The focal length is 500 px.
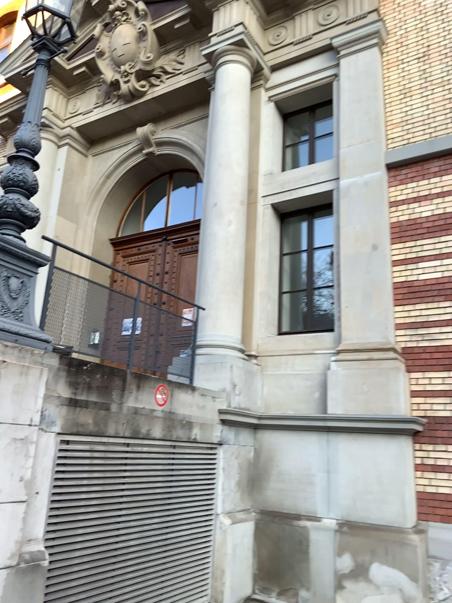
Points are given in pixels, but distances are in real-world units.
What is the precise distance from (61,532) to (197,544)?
69.2 inches

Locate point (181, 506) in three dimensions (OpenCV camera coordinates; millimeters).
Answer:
(-410, 1977, 4672)

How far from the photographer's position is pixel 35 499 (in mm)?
3287

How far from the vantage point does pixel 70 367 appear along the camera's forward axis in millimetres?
3674

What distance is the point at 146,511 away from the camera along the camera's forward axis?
425 cm

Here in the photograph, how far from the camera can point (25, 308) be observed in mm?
3627

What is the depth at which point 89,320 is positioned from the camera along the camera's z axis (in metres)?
4.58

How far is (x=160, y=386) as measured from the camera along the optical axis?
14.9 feet

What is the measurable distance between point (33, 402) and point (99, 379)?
26.6 inches

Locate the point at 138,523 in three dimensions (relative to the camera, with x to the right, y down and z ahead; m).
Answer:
(-0.72, 1.90, 4.16)

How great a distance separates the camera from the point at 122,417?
4.13 m

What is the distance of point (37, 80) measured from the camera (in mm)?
4184

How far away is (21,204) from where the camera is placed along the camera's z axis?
12.5 feet

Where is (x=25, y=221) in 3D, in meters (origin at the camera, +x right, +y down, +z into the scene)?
(-1.52, -0.56, 3.81)
